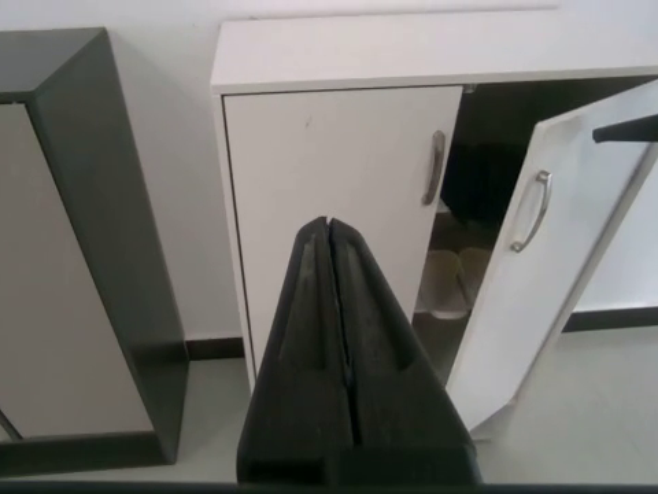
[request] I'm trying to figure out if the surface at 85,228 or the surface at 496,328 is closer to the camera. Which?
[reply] surface at 85,228
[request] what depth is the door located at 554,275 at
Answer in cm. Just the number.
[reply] 64.0
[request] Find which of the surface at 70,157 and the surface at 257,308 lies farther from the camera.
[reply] surface at 257,308
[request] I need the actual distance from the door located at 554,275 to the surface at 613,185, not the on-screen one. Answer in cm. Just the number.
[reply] 13.5
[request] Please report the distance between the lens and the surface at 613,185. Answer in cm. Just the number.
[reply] 57.9
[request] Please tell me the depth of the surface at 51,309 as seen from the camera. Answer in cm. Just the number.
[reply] 56.6
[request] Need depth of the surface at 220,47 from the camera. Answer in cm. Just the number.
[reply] 52.4
